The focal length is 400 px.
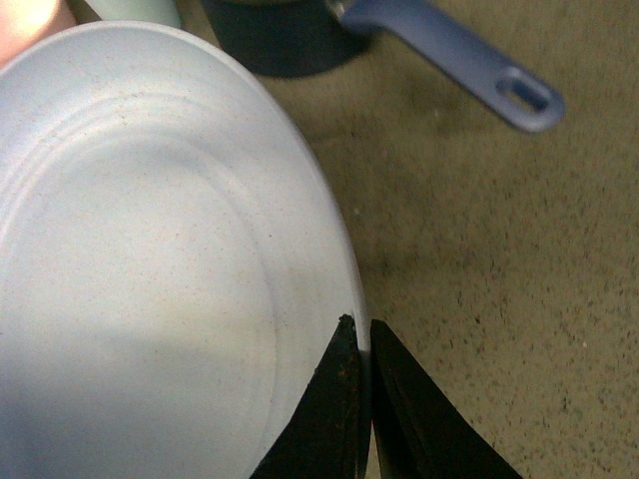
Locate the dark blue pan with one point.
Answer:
[450,60]

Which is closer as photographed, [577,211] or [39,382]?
[39,382]

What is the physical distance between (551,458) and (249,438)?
0.180 m

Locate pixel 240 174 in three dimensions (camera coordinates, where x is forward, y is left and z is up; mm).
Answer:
(132, 26, 23)

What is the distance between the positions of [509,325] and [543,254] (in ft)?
0.167

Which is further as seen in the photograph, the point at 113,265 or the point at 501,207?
the point at 501,207

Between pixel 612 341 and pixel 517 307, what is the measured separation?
2.10 inches

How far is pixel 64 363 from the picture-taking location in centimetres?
15.3

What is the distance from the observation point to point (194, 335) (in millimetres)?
132

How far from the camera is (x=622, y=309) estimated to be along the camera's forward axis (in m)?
0.230

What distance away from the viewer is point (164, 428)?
13.3 centimetres

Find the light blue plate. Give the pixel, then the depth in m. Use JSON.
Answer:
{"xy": [149, 250], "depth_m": 0.143}

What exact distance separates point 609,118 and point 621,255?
0.325ft

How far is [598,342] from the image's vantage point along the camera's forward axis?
0.227 meters

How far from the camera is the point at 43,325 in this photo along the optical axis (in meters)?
0.159

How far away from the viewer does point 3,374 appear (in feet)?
0.532

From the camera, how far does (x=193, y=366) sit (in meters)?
0.131

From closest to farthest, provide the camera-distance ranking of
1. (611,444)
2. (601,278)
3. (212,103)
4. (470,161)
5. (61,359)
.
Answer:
(212,103), (61,359), (611,444), (601,278), (470,161)

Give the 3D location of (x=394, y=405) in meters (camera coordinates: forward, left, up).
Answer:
(0.071, -0.013, -0.029)
